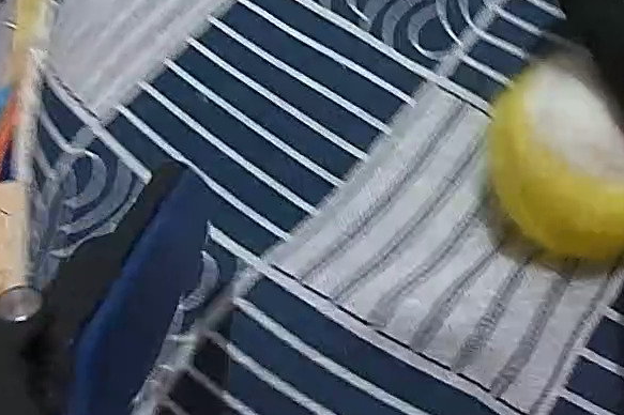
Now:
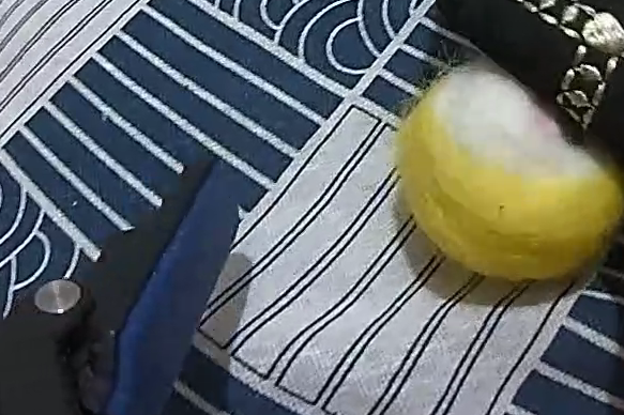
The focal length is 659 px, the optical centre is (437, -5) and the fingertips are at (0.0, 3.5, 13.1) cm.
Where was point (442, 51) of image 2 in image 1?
[519, 40]
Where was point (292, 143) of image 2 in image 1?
[382, 119]
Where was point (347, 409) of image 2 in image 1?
[440, 352]
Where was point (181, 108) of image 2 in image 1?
[277, 88]
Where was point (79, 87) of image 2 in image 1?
[176, 69]
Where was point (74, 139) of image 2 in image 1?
[174, 117]
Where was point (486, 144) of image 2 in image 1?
[556, 124]
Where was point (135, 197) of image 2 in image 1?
[236, 170]
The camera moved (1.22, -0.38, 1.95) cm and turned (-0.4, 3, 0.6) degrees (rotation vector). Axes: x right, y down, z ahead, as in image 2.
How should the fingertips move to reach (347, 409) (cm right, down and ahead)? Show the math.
In image 1: (440, 352)
Lens distortion: too large to triangulate
Depth ~ 11.1 cm
Right of the camera ~ -1.8 cm
Down from the camera ~ 8.2 cm
Offset = (right, down, depth) - fingertips = (-1.8, 8.2, 11.1) - (0.0, 3.5, 13.1) = (-1.8, 4.7, -2.0) cm
Would the fingertips close on that exact spot? no
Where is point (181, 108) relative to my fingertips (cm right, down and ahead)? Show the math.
In image 1: (277, 88)
Lens distortion: too large to triangulate
Depth ~ 16.5 cm
Right of the camera ~ -6.8 cm
Down from the camera ~ 3.0 cm
Offset = (right, down, depth) - fingertips = (-6.8, 3.0, 16.5) - (0.0, 3.5, 13.1) = (-6.8, -0.5, 3.4) cm
Would the fingertips close on that exact spot? no
